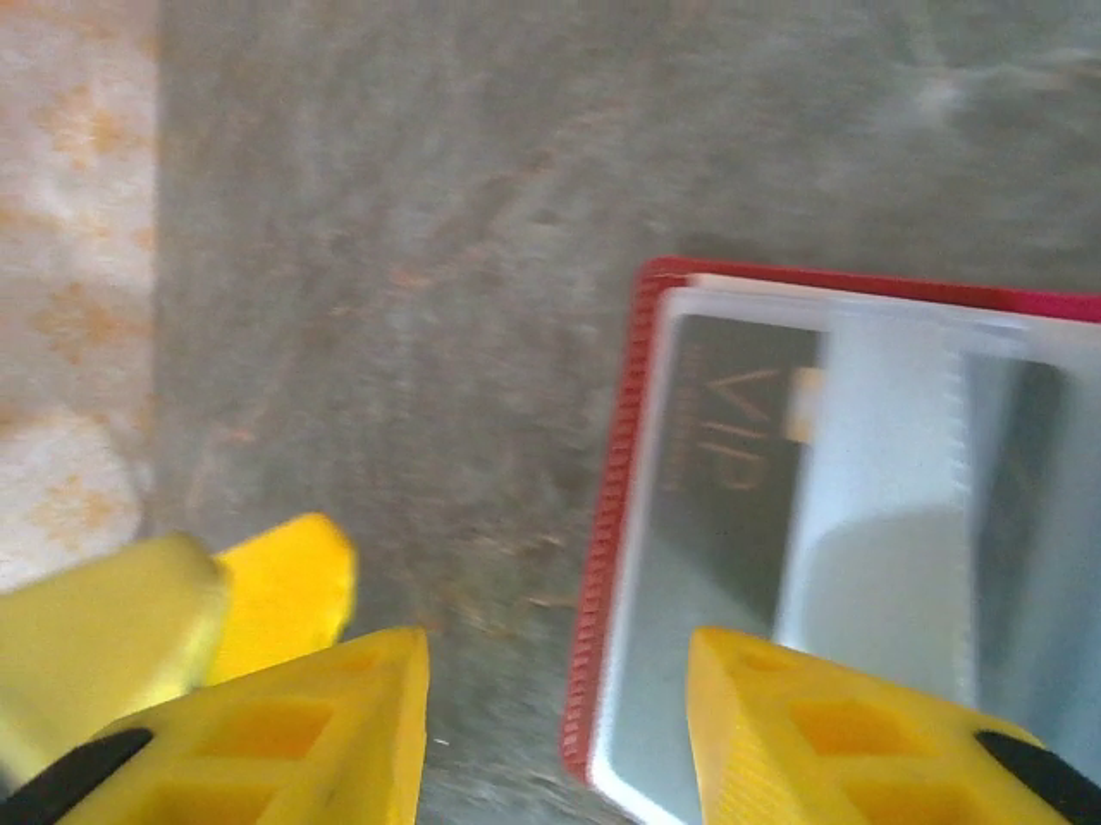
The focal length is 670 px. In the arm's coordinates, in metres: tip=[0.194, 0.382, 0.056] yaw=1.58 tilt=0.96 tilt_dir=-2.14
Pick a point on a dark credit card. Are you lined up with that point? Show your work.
Dark credit card: at (730, 463)
Going straight down, the gripper lands at: (698, 617)
Error right in the image ≈ 0.006 m
Error up in the image ≈ 0.026 m
Image right, in the arm's axes = (cos(yaw), sin(yaw)) = (cos(1.58), sin(1.58)) = (-0.009, 1.000)
Image up, in the arm's axes = (-sin(yaw), cos(yaw)) = (-1.000, -0.009)
Move = error right * image right + error up * image up = 0.006 * (-0.009, 1.000) + 0.026 * (-1.000, -0.009) = (-0.026, 0.006) m
Goal = tip + move = (0.194, 0.382) + (-0.026, 0.006) = (0.168, 0.388) m
Distance to move = sqrt((-0.026)^2 + 0.006^2) = 0.027 m
Lined up (within 0.02 m)? 0.027 >= 0.02, so no
